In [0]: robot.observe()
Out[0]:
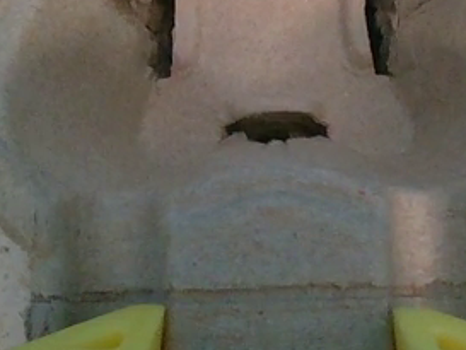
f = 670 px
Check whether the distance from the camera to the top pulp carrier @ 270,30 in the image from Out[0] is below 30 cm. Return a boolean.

True

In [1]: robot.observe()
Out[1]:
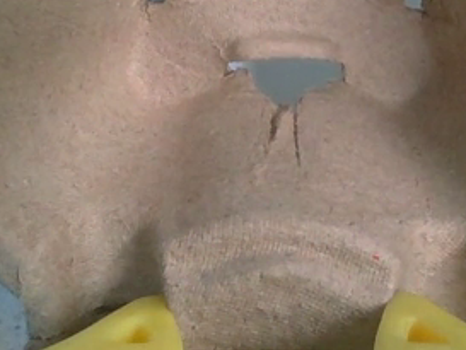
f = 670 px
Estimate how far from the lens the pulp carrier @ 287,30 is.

That's 11.1 cm.

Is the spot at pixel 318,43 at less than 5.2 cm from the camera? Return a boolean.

False

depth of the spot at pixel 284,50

Its depth is about 11.1 cm.

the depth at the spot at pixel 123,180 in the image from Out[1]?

Looks like 10.1 cm.

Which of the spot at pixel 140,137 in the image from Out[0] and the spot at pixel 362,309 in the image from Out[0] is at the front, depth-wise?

The spot at pixel 362,309 in the image from Out[0] is in front.

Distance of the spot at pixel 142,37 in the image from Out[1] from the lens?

The camera is 11.0 cm from the spot at pixel 142,37 in the image from Out[1].

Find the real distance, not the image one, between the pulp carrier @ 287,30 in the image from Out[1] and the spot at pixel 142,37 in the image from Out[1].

That's roughly 2.4 cm.

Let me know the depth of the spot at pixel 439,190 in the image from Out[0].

Its depth is about 9.6 cm.

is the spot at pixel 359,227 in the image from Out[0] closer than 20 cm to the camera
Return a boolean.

True

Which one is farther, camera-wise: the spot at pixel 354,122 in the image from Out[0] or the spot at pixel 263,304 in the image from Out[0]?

I think the spot at pixel 354,122 in the image from Out[0].

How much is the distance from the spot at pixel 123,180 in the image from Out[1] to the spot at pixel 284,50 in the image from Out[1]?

Roughly 3.4 cm in a straight line.

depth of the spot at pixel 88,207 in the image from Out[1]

Somewhere near 9.8 cm.

